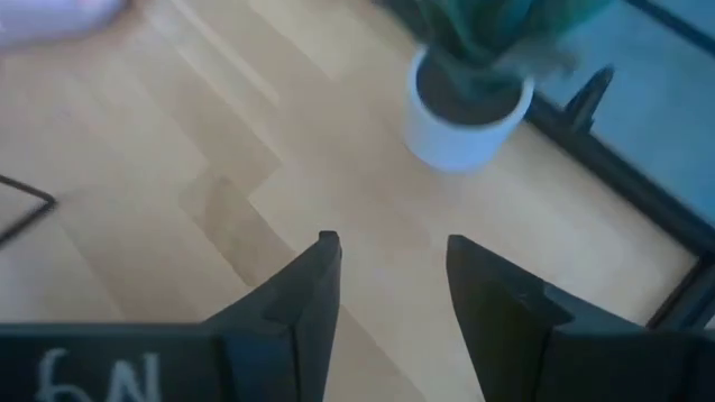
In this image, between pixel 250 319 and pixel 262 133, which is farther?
pixel 262 133

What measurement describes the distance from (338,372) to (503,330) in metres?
0.248

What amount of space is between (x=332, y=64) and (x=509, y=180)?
20.7cm

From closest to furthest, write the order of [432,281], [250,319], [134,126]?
[250,319], [432,281], [134,126]

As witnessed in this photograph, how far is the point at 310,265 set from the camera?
0.281 feet

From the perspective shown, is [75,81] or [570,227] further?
[75,81]

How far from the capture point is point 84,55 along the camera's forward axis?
386mm

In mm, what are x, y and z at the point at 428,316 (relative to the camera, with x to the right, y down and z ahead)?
(59, 96, 302)

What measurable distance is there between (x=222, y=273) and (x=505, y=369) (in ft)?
0.931

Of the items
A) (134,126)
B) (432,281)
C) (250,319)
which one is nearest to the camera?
(250,319)

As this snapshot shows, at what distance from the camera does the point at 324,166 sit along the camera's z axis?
1.115 ft

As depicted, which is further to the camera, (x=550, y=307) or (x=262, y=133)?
(x=262, y=133)

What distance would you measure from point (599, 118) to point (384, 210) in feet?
0.698

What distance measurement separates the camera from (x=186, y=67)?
37.7cm

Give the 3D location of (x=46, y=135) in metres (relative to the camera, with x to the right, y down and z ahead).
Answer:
(-0.310, -0.065, 0.360)

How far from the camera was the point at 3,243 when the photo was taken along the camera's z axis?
32.8 cm

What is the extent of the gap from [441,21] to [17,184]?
1.203ft

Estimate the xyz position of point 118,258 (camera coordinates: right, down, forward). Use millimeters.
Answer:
(-213, 51, 322)

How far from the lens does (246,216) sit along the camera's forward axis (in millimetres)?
329

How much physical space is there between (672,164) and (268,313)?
1.282ft

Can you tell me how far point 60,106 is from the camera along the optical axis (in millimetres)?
369

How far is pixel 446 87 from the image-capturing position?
0.930ft

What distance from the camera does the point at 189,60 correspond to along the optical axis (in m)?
0.379
